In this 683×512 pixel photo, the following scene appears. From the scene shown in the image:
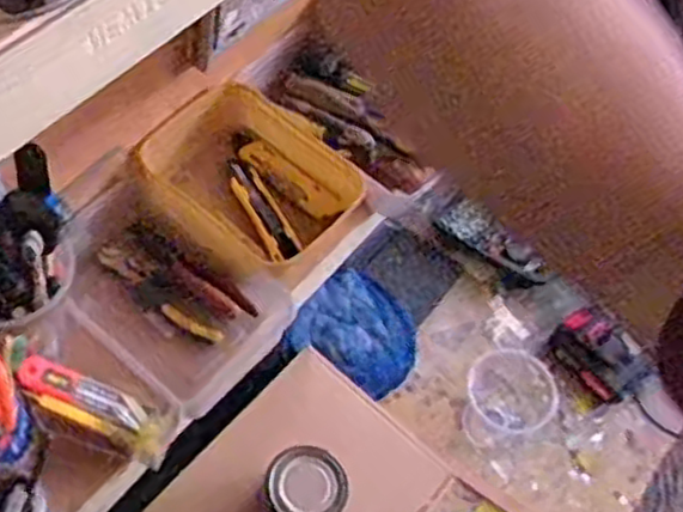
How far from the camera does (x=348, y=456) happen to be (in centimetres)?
90.8

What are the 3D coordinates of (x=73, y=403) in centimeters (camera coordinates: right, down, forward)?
(-22.7, 12.5, 71.9)

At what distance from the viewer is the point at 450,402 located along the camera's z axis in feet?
3.18

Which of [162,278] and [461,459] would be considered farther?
[461,459]

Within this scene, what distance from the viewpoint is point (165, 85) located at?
2.893ft

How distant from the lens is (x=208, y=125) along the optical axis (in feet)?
2.96

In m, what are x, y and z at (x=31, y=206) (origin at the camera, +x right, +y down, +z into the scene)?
(-0.233, -0.037, 0.639)

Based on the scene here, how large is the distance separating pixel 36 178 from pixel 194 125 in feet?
0.93

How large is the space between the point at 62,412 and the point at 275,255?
0.27 meters

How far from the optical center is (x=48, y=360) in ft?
2.35

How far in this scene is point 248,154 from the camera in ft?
3.00

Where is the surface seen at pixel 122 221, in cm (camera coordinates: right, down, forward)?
(-22.1, -3.4, 85.7)

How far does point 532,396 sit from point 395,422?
17.3 cm

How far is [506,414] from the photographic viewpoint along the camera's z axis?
37.98 inches

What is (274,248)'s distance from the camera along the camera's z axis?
2.892ft

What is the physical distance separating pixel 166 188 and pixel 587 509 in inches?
22.01

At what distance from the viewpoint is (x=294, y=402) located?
0.90m

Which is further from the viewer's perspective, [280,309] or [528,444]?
[528,444]

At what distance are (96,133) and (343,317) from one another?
13.26 inches

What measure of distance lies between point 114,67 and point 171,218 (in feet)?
1.48

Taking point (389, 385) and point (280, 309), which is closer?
point (280, 309)
